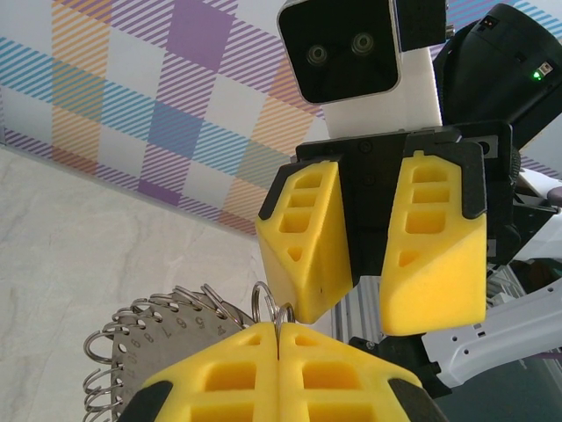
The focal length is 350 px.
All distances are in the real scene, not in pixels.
Estimate the distance that separates pixel (312, 363) and pixel (114, 98). Answer in a sentence.
As the crow flies, pixel (312, 363) to pixel (114, 98) is 64.6 centimetres.
Distance to pixel (202, 214) exceeds distance to pixel (312, 363) by how much? Answer in a sentence.
The depth of pixel (202, 214) exceeds that of pixel (312, 363) by 66.6 centimetres.
20 centimetres — is pixel (395, 120) closer than that to the camera? (Y/N)
Y.
Range to pixel (114, 98)? Answer in a sentence.
The scene depth at pixel (114, 98) is 60.0 centimetres.
i need the depth for pixel (191, 110)
Answer in a sentence.
The camera sees pixel (191, 110) at a depth of 60.2 centimetres.
quick q: pixel (170, 120) under 47 centimetres from the cam? (Y/N)
N.
Estimate the distance between the camera and pixel (558, 194). Answer in a sentence.
Pixel (558, 194) lies at roughly 25.1 centimetres from the camera.
dist pixel (191, 110) to pixel (202, 214)? Answer in a sentence.
As the crow flies, pixel (191, 110) to pixel (202, 214) is 22.6 centimetres.
